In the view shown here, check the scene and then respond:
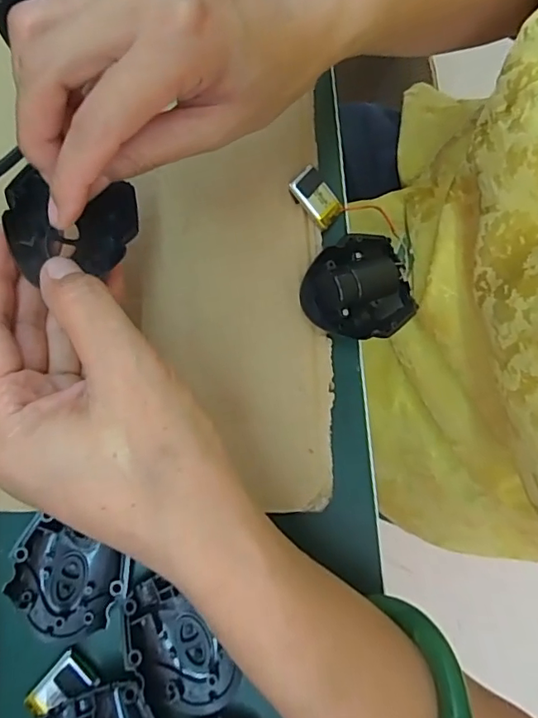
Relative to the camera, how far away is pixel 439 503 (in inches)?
16.50

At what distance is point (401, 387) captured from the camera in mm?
411

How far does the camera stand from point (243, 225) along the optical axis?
0.936 ft

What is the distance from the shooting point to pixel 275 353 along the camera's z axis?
0.282 m

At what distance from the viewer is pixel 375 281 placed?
27.8 centimetres

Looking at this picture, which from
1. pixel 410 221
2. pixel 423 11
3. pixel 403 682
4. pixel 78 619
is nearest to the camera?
pixel 403 682

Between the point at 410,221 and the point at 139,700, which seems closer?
the point at 139,700

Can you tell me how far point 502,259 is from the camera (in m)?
0.275

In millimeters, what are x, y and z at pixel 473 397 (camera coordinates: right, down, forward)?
(126, 18, 359)

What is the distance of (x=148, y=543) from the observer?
17.8cm

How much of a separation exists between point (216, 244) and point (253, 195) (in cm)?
3.5

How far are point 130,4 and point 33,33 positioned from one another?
37 mm

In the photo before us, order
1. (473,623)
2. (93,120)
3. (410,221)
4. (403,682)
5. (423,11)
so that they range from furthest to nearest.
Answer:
1. (473,623)
2. (410,221)
3. (423,11)
4. (403,682)
5. (93,120)

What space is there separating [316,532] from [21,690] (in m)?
0.166

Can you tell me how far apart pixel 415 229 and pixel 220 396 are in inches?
8.08

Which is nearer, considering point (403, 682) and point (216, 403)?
point (403, 682)

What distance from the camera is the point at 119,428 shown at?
6.76 inches

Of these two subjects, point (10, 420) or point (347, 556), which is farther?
point (347, 556)

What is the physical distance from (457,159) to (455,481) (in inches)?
9.02

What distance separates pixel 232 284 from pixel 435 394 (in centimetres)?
17.3

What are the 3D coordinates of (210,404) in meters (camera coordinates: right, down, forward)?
(-0.032, 0.020, 0.275)

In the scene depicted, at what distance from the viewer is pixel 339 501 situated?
0.278m

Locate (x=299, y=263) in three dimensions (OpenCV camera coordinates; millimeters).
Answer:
(15, -56, 286)
